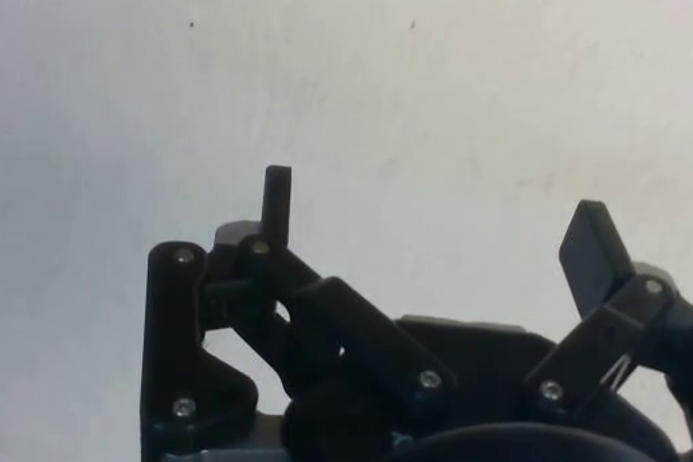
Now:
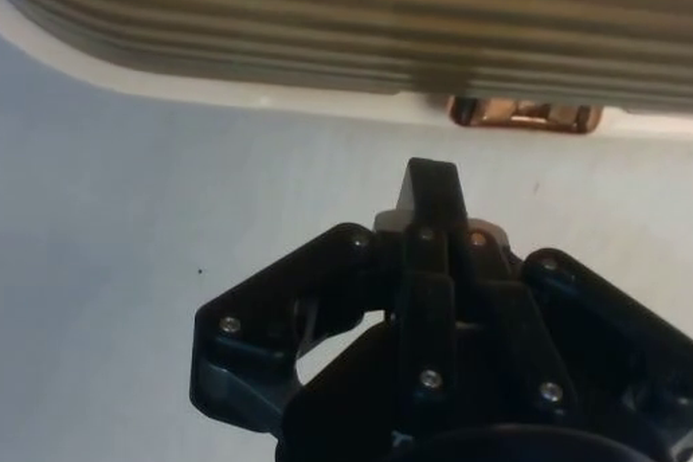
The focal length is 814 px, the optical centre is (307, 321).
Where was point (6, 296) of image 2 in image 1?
[3, 55]
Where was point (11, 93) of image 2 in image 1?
out of view
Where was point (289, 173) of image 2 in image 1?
out of view
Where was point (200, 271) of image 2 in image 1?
[188, 24]
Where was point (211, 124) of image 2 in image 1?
out of view
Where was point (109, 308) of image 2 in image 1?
[103, 66]
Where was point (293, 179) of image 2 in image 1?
out of view
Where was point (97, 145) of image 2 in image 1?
out of view
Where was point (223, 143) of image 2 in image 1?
out of view
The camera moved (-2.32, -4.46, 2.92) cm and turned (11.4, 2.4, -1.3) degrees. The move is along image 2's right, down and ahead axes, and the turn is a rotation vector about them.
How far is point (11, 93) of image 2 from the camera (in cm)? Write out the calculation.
In image 1: out of view, so can't triangulate
Depth ≈ 38.3 cm
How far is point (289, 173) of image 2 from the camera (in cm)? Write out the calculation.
In image 1: out of view, so can't triangulate
Depth ≈ 40.5 cm
